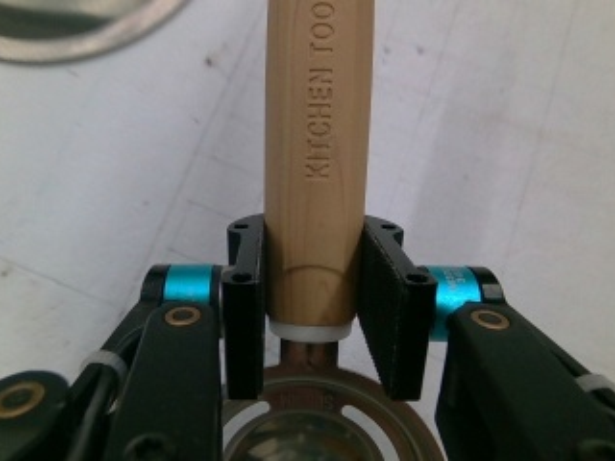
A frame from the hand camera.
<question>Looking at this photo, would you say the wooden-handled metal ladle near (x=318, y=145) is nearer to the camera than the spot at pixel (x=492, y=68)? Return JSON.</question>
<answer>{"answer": true}</answer>
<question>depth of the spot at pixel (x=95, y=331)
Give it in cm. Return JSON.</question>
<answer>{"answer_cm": 14.2}</answer>
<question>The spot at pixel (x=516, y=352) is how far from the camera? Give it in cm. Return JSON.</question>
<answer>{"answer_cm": 6.2}</answer>
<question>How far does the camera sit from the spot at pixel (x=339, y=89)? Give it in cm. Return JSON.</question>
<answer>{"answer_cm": 8.1}</answer>
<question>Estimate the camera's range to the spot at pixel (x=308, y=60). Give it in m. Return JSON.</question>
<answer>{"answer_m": 0.082}</answer>
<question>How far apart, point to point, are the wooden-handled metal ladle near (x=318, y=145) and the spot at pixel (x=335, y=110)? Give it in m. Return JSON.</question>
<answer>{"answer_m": 0.007}</answer>
